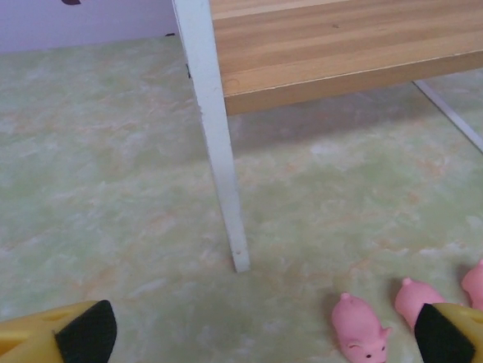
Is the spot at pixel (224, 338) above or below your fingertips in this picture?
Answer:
below
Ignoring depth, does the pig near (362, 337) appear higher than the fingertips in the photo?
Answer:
no
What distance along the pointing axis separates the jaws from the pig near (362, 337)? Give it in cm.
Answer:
7.0 cm
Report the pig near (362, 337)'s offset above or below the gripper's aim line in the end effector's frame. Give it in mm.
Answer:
108 mm down
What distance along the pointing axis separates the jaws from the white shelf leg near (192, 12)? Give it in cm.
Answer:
5.9 cm
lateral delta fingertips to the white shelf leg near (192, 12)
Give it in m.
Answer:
0.027 m left
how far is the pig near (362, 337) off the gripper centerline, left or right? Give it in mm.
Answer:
62 mm right
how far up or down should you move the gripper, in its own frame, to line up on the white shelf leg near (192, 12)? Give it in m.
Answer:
0.074 m up
